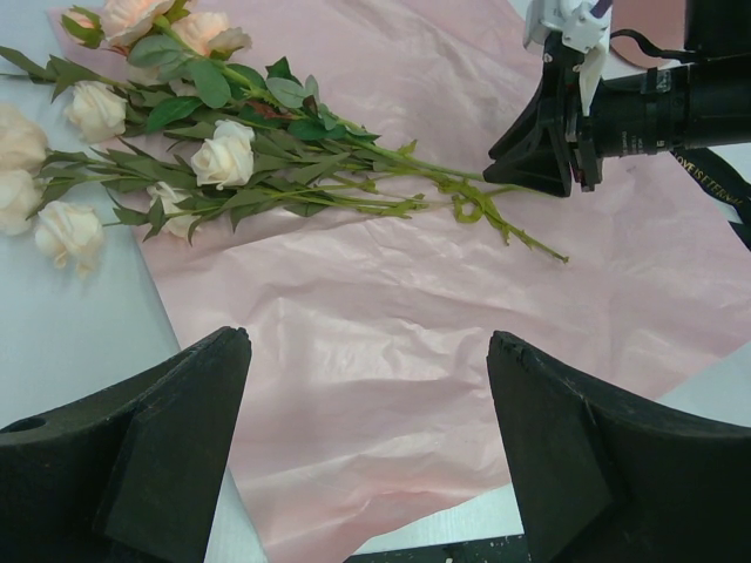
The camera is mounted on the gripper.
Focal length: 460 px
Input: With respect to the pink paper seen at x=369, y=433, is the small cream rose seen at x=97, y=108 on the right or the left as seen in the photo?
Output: Left.
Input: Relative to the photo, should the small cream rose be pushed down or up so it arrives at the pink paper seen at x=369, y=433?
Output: Down.
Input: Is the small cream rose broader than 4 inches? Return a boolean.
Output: False
